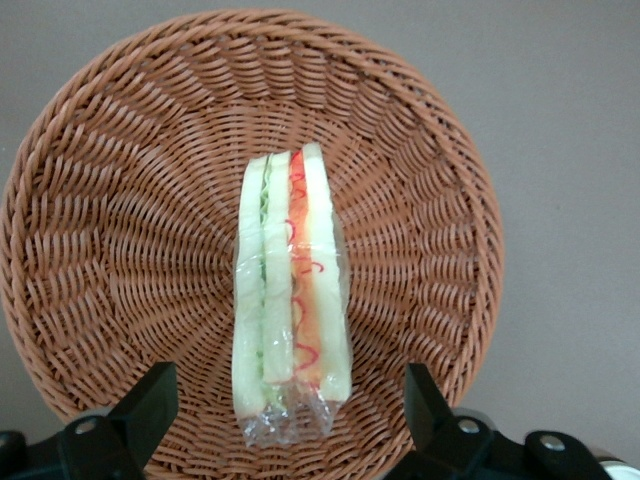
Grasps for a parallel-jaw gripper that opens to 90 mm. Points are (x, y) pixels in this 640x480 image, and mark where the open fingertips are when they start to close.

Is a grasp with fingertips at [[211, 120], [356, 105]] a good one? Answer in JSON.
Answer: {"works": false, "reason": "misses"}

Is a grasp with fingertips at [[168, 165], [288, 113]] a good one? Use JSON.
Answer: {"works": false, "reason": "misses"}

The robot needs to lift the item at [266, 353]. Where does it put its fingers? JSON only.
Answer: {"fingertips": [[207, 306], [372, 289]]}

